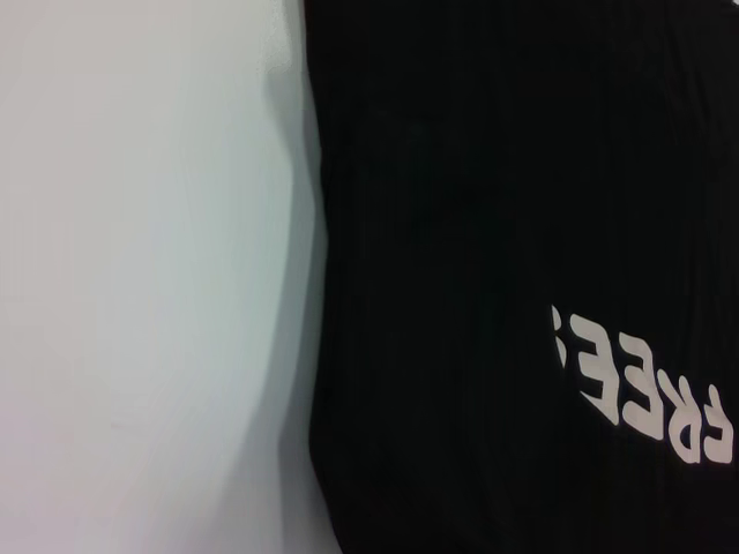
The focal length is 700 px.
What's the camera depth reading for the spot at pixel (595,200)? It's about 40.7 cm away.
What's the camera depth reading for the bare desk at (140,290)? It's about 21.1 cm away.
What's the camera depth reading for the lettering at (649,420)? It's about 36.6 cm away.
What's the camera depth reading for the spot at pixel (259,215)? It's about 24.9 cm away.
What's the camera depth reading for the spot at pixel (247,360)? It's about 22.7 cm away.
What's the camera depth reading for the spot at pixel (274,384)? It's about 23.0 cm away.
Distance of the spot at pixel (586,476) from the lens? 31.5 cm or so.
